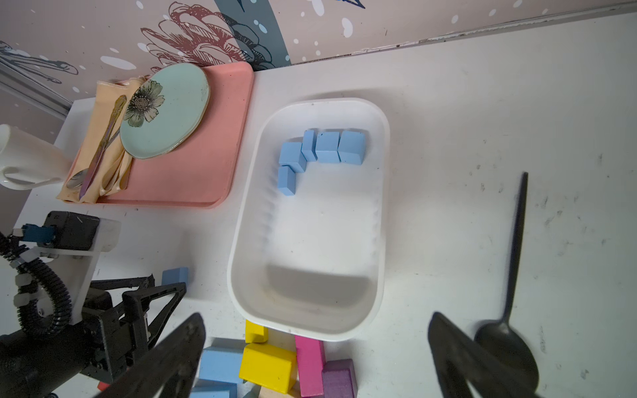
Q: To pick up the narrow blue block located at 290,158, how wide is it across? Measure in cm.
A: I'd put it at 3.4 centimeters.
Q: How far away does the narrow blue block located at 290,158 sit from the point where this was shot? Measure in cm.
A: The camera is 30.5 centimeters from the narrow blue block located at 290,158.
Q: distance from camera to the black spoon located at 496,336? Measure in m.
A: That's 0.213 meters.
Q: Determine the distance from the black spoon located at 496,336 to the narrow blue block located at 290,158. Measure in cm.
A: Just about 28.5 centimeters.
